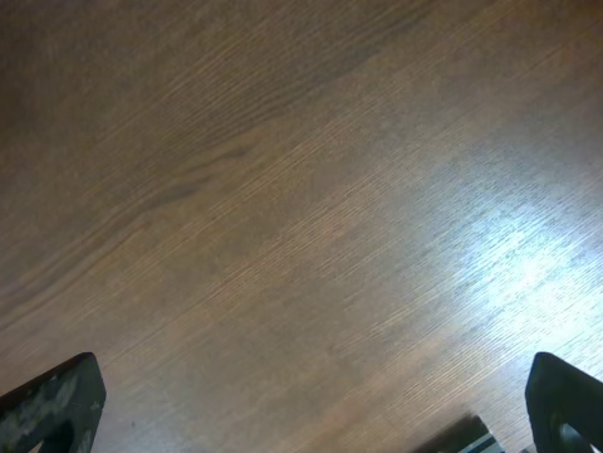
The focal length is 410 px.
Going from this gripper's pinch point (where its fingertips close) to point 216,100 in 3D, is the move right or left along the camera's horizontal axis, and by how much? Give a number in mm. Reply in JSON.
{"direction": "left", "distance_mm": 67}

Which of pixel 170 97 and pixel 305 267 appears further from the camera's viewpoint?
pixel 305 267

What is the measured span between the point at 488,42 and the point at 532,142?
0.286 feet

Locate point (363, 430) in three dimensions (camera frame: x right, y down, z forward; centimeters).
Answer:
(5.8, 18.8, 37.2)

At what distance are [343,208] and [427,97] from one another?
0.108 meters

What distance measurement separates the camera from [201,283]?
33.8 centimetres

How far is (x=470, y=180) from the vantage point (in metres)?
0.326

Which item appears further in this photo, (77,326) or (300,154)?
(77,326)

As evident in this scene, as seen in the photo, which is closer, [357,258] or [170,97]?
[170,97]

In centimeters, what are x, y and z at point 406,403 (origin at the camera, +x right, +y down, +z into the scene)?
(9.6, 16.1, 36.7)

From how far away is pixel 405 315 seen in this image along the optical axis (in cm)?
34.9

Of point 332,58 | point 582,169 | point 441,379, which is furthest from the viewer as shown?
point 441,379

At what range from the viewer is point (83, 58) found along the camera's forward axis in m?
0.300

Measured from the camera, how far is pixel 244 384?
0.359m

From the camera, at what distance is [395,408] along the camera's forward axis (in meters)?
0.368

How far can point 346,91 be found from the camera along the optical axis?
30.9cm

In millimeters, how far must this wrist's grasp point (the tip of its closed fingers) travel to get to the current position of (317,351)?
270

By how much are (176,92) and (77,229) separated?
13.3 centimetres

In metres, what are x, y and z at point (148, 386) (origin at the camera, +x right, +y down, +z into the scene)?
(-0.131, 0.138, 0.356)

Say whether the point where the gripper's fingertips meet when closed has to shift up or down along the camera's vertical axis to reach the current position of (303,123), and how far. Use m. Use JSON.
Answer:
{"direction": "up", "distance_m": 0.113}

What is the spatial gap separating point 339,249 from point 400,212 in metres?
0.058

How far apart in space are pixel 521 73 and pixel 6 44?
38.3cm

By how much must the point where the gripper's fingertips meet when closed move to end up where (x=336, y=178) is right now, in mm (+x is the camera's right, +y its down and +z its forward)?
(24, -73, 228)

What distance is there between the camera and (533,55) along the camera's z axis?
307 millimetres

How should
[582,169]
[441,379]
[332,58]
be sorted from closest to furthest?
[332,58], [582,169], [441,379]

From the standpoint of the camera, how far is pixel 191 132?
1.027 ft

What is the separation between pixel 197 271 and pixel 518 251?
0.270 meters
